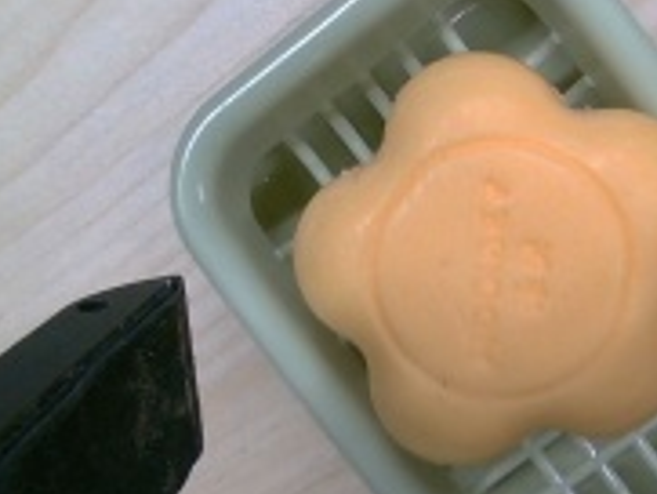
### What distance is the soap dish at (x=531, y=288) from the camera at? Answer in a sentence.
The camera is separated from the soap dish at (x=531, y=288) by 0.111 metres.

### What distance is the spot at pixel (x=470, y=172) from the camera at? Answer in a sentence.
The camera is separated from the spot at pixel (x=470, y=172) by 0.112 metres.

### What distance is the spot at pixel (x=52, y=70) from the camera at? Answer in a sentence.
The camera is separated from the spot at pixel (x=52, y=70) by 0.188 metres.

### What distance is the spot at pixel (x=324, y=121) from the camera at? Answer in a sentence.
The camera is separated from the spot at pixel (x=324, y=121) by 0.152 metres.

### What distance is the spot at pixel (x=524, y=190) from the camera at? Answer in a sentence.
The camera is separated from the spot at pixel (x=524, y=190) by 0.110 metres.

### What distance is the spot at pixel (x=70, y=281) from the camera at? Answer in a sentence.
The camera is separated from the spot at pixel (x=70, y=281) by 0.189 metres.

